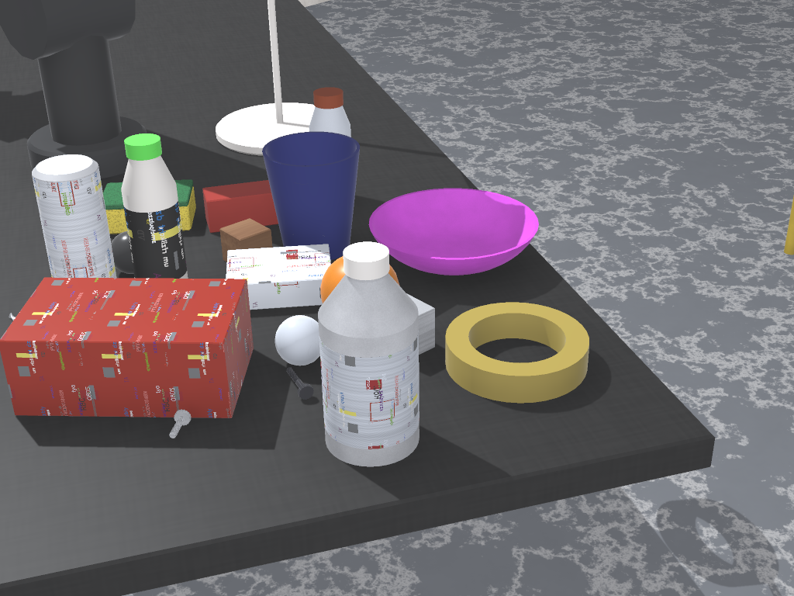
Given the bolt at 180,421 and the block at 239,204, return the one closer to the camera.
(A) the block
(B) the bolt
B
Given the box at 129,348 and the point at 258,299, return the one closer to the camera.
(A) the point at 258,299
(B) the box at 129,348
B
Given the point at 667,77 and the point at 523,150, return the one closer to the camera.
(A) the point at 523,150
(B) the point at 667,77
A
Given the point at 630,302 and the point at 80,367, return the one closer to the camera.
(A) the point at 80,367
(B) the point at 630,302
A
